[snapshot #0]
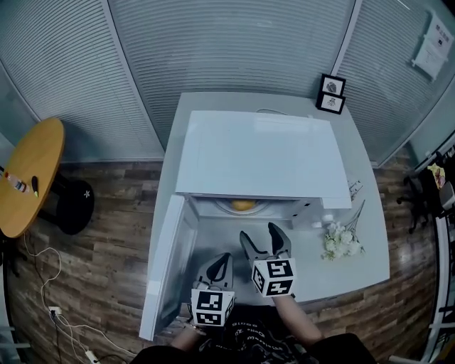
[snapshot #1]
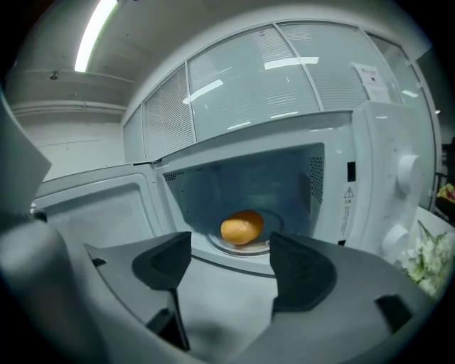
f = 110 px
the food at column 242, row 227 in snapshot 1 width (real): 8.6 centimeters.
